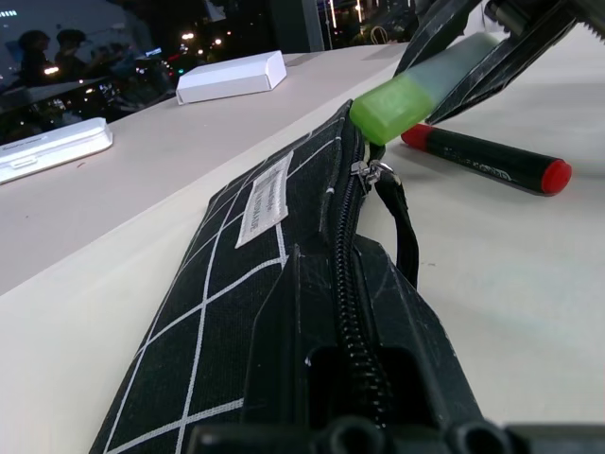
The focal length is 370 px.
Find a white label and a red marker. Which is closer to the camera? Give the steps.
White label: at (266, 207), depth ~ 15.7 cm
Red marker: at (536, 172), depth ~ 19.4 cm
Compare the depths: 15.7 < 19.4
Closer to the camera: white label
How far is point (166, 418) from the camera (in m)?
0.109
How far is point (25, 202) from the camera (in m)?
0.386
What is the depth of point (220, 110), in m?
0.535
